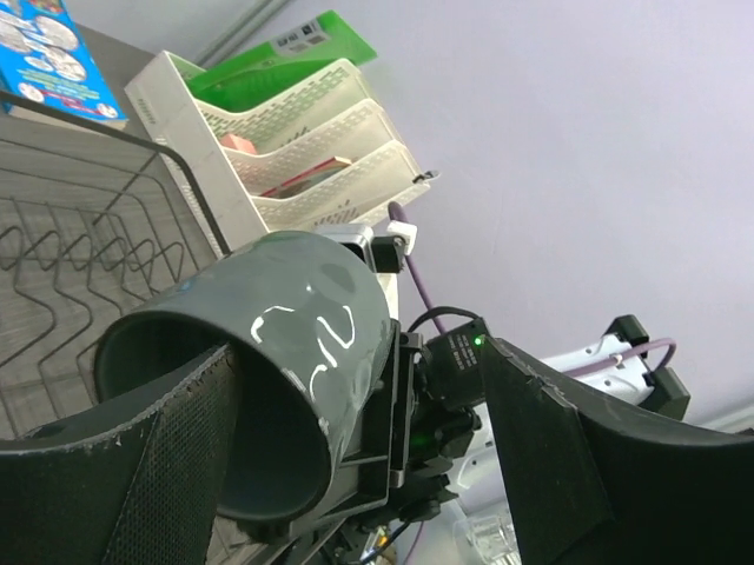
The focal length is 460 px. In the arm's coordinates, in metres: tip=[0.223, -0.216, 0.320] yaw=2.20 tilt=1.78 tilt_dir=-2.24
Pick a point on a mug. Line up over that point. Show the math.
Mug: at (295, 341)
Where the gripper would land: (335, 361)
Error right in the picture ≈ -0.017 m
Error up in the picture ≈ -0.004 m
Picture right, in the arm's axes = (cos(yaw), sin(yaw)) = (cos(2.20), sin(2.20)) = (-0.589, 0.808)
Picture up, in the arm's axes = (-sin(yaw), cos(yaw)) = (-0.808, -0.589)
Move = error right × picture right + error up × picture up = -0.017 × (-0.589, 0.808) + (-0.004) × (-0.808, -0.589) = (0.013, -0.011) m
Goal = tip + move = (0.223, -0.216) + (0.013, -0.011) = (0.236, -0.227) m
Distance to move = √(0.013² + (-0.011)²) = 0.017 m
Lined up to begin with (within 0.02 m)? 0.017 < 0.02, so yes
